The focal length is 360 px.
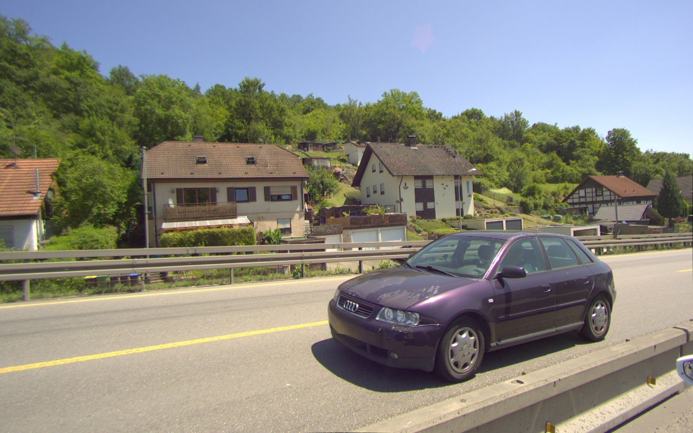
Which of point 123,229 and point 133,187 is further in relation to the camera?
point 123,229

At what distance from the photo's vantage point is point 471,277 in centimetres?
420

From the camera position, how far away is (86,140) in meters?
41.9

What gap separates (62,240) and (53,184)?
10106 millimetres

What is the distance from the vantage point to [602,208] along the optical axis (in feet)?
181

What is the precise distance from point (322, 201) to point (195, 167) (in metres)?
16.1

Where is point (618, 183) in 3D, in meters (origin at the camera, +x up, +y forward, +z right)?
(5.91, 62.07, 47.12)

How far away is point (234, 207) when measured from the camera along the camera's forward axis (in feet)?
92.1

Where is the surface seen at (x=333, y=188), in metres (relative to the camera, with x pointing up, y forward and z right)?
(3.83, 46.75, -2.08)

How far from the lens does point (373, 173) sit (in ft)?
160

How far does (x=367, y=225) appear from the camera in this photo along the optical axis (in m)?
33.5

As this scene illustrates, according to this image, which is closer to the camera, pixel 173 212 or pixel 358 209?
pixel 173 212

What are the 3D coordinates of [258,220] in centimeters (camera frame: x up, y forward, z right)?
(-10, 3035, -776)

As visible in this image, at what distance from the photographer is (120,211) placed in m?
28.8

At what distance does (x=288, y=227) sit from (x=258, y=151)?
757 cm

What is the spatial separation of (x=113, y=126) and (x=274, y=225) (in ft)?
94.5

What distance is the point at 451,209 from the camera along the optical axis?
155 ft

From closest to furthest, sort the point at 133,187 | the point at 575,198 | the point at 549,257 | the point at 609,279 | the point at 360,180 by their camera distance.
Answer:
the point at 549,257
the point at 609,279
the point at 133,187
the point at 360,180
the point at 575,198

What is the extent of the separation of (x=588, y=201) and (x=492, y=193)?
15889mm

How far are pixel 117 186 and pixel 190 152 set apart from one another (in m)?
6.28

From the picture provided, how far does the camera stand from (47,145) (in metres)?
34.9

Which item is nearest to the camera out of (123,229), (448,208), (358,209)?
(123,229)

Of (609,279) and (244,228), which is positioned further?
(244,228)
